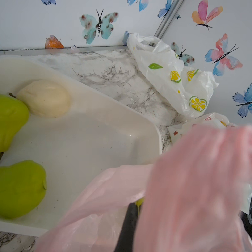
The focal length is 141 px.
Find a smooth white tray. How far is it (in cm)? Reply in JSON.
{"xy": [149, 135], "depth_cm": 36.8}
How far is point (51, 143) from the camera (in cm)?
28.9
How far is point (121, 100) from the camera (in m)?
0.45
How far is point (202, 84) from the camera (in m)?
0.51
